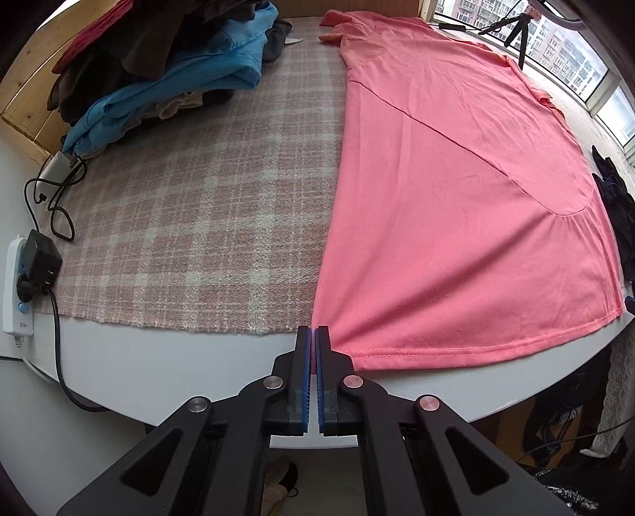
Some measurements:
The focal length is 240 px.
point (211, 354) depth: 0.127 m
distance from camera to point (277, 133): 0.169 m
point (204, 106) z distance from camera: 0.186 m
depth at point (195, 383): 0.123 m
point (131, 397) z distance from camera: 0.119 m
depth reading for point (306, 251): 0.141 m
